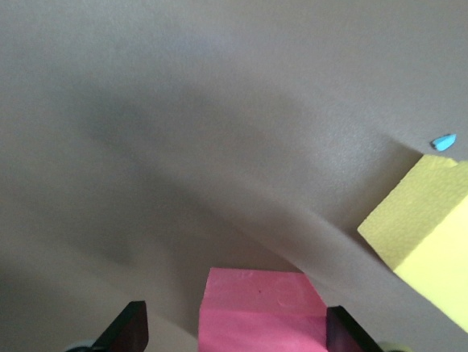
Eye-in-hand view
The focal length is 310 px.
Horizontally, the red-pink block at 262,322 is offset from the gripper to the right.
